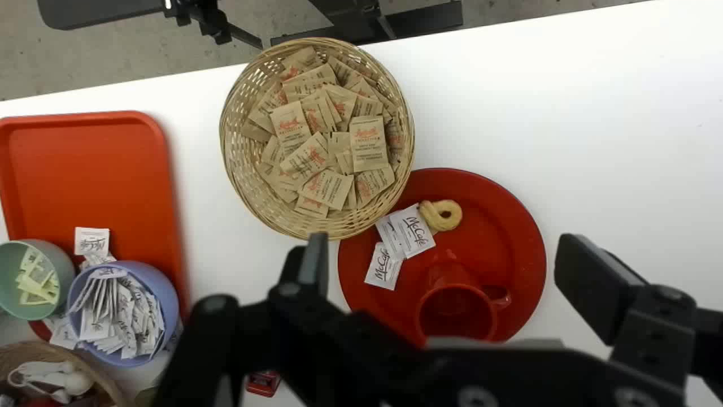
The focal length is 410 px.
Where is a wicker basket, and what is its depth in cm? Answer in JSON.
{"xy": [237, 170], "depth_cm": 47.5}
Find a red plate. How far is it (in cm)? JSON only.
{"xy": [508, 226], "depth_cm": 50.3}
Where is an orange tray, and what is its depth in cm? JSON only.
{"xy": [85, 170], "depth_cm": 59.7}
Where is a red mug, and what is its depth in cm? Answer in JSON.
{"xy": [457, 311], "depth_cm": 54.9}
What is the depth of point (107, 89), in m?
0.57
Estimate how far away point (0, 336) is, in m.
0.70
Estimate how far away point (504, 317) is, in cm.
53.4
